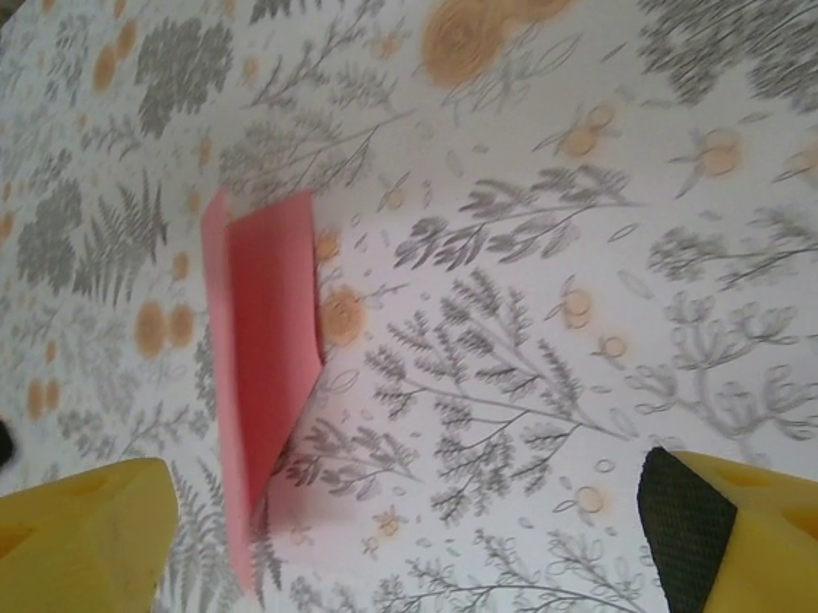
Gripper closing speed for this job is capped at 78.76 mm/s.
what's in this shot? A folded pinkish-red piece, probably paper or card, sits on a pale surface printed with grey leaves and orange berries, with yellow gripper fingers at the lower corners.
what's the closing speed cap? The closing speed is capped at 78.76 mm/s.
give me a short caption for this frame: Folded pink piece on leaf-print surface
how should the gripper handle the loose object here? Pinch lightly, avoid crushing it
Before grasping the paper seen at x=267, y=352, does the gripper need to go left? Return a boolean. True
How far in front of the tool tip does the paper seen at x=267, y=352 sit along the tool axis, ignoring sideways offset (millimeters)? 194 millimeters
